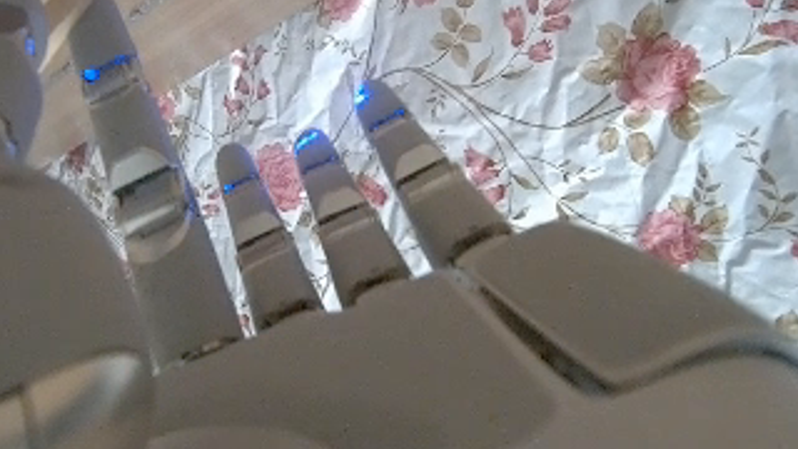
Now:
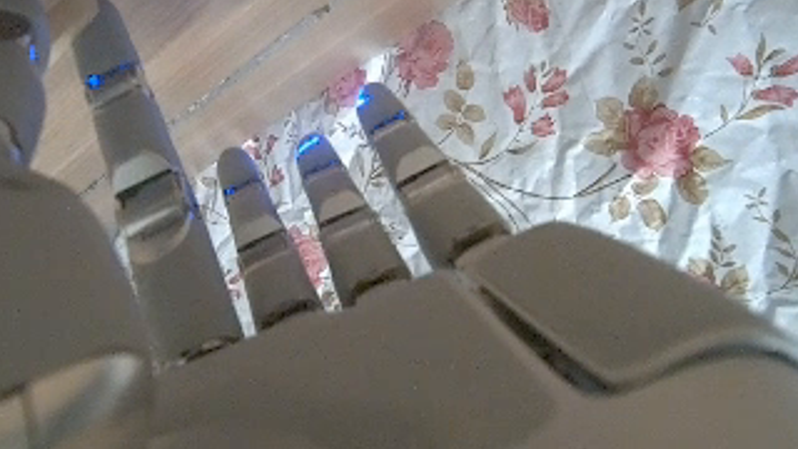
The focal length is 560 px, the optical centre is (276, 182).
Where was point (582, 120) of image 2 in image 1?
[581, 47]
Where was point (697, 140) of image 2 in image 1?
[696, 74]
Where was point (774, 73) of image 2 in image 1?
[785, 6]
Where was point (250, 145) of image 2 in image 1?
[238, 58]
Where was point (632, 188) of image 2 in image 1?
[623, 120]
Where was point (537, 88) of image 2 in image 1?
[539, 10]
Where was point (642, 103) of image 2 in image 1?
[645, 31]
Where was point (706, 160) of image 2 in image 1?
[703, 95]
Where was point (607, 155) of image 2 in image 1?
[602, 85]
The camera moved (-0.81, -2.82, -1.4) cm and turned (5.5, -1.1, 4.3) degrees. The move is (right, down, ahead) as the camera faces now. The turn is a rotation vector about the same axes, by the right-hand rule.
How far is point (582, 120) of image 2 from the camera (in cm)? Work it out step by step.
Same point in image 1: (581, 47)
Lens distortion: small, but non-square pixels can throw off triangulation
Depth by eye ≈ 47.2 cm
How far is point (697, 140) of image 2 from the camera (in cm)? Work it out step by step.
Same point in image 1: (696, 74)
Lens distortion: small, but non-square pixels can throw off triangulation
Depth by eye ≈ 42.9 cm
